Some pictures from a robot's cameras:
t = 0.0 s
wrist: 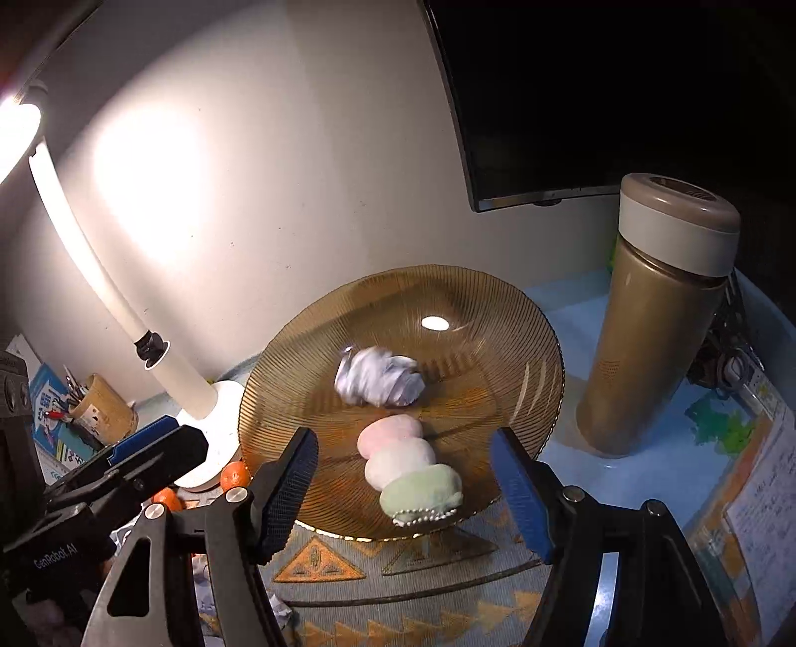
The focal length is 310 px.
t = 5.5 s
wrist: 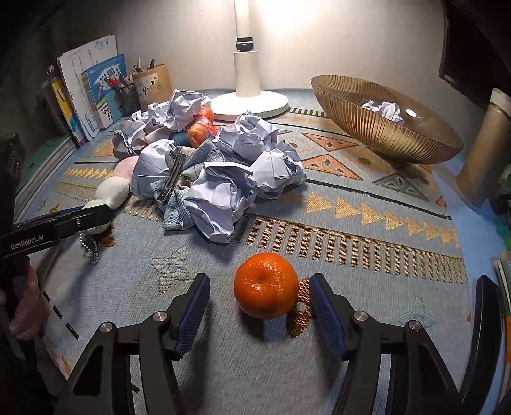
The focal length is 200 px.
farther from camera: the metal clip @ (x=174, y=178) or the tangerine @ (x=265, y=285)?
the metal clip
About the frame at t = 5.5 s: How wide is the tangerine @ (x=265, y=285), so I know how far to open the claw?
3.7 cm
